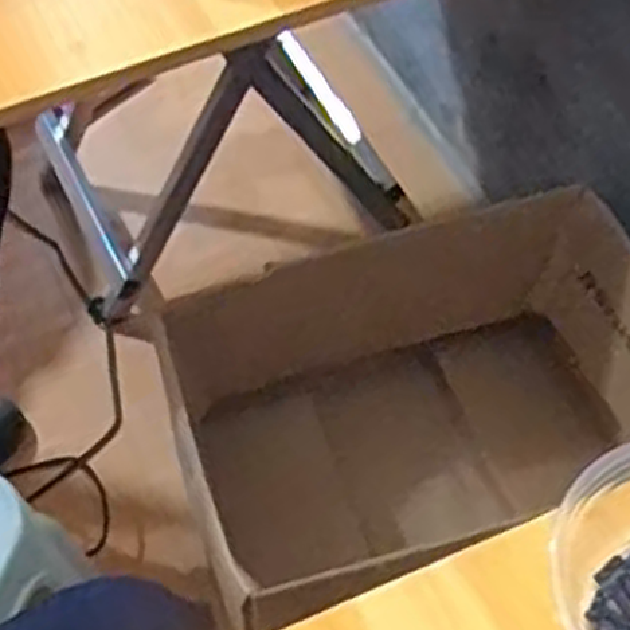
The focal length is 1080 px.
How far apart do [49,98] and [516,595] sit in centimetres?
44.6

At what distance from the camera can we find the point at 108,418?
113.6 centimetres

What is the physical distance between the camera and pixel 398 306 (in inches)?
42.36

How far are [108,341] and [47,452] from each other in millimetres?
143

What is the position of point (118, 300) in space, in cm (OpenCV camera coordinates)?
(-21.6, -1.6, 117.6)

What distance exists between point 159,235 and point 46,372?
0.664ft

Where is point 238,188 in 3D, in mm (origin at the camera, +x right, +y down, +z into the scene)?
(-101, -164, 1416)

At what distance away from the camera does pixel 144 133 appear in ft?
4.289

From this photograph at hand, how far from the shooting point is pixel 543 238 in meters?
1.062

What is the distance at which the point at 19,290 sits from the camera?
1.235 metres

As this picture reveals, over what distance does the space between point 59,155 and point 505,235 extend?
0.581 metres

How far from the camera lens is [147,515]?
1068mm

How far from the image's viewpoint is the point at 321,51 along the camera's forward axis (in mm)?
1288

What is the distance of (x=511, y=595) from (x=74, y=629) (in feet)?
0.687

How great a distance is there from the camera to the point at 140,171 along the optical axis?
1.327 m

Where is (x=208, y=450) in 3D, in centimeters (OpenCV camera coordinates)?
(-10.8, 13.8, 108.2)

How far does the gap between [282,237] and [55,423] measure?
13.92 inches

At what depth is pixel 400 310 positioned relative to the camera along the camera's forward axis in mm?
1078
